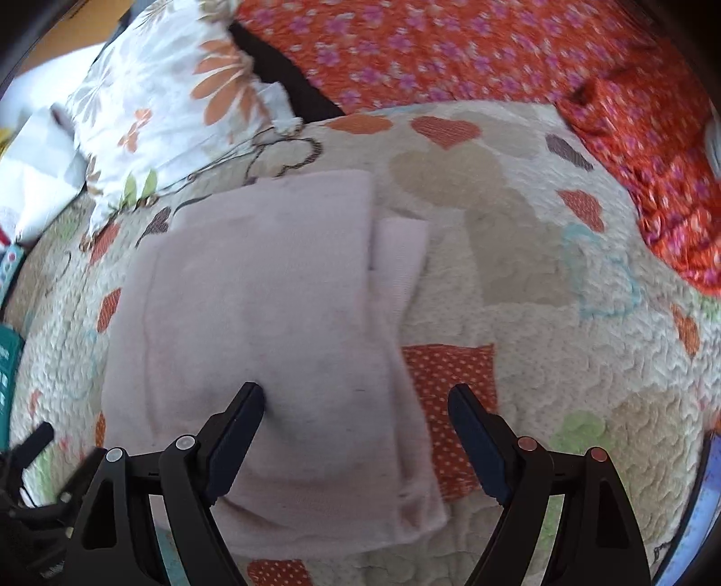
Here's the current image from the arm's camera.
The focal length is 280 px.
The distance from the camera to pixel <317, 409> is 11 cm.
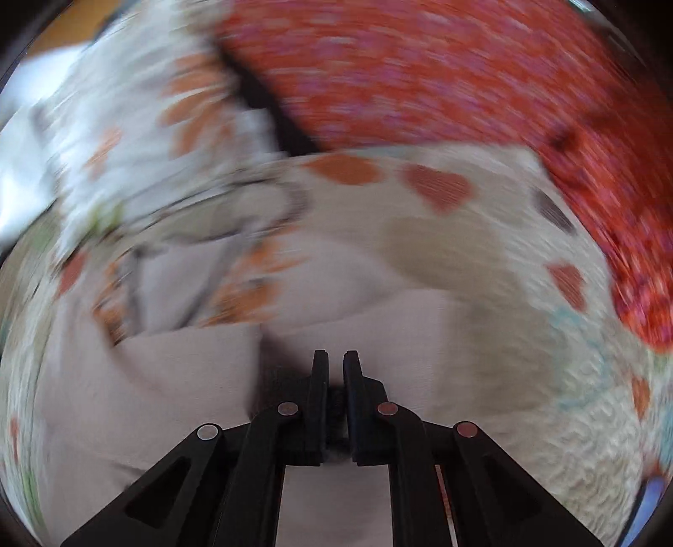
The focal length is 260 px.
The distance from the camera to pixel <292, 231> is 23 cm.
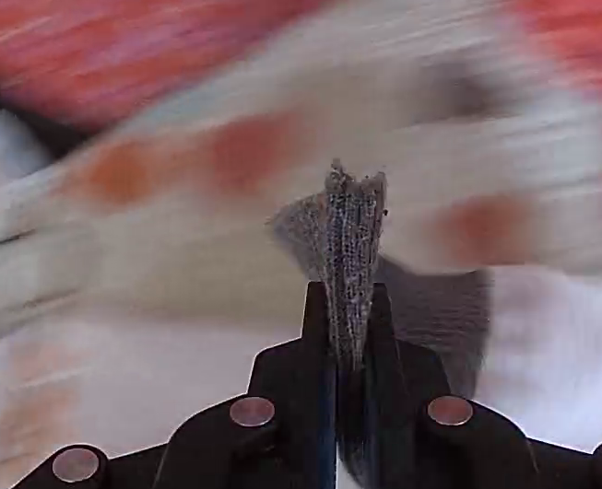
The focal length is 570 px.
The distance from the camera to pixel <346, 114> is 40 cm.
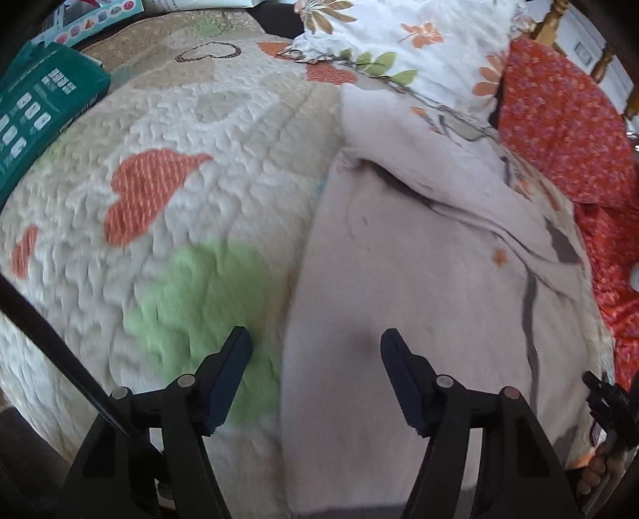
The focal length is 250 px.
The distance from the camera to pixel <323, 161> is 20 cm.
